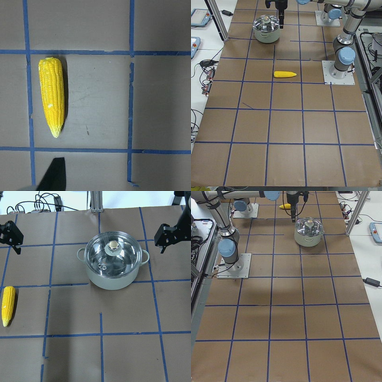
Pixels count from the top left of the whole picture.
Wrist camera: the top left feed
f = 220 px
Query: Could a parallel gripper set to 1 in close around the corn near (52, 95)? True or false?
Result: False.
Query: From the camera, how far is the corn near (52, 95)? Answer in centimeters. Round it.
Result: 48
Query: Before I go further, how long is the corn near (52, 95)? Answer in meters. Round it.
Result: 0.18
